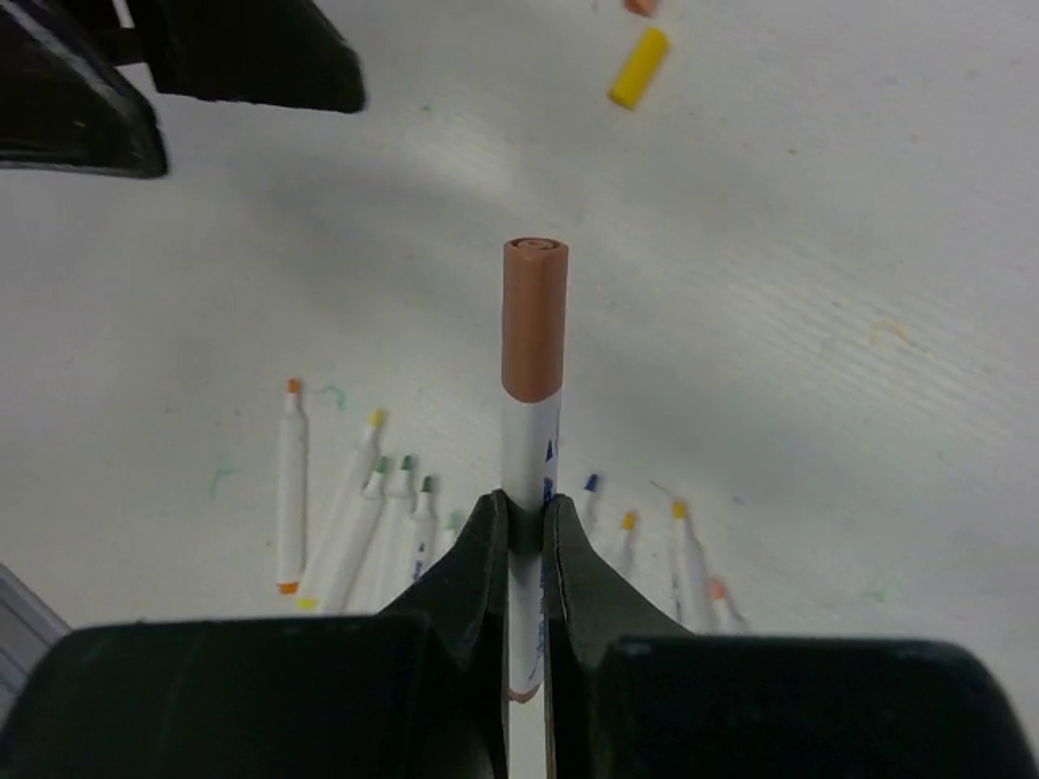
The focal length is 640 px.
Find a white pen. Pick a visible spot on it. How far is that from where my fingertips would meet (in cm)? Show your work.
Where the fingertips would meet: at (526, 476), depth: about 14.9 cm
White pen: at (294, 422), depth: about 33.3 cm
Ahead = object depth - fingertip depth = 33.3 - 14.9 = 18.4 cm
Right of the fingertips: about -12.3 cm
Down from the fingertips: about -0.6 cm
Straight-line distance = sqrt(ahead^2 + right^2 + down^2) = sqrt(18.4^2 + (-12.3)^2 + (-0.6)^2) = 22.1 cm
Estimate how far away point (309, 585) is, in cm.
33.2
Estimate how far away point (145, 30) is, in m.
0.16
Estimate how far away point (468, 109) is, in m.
0.30
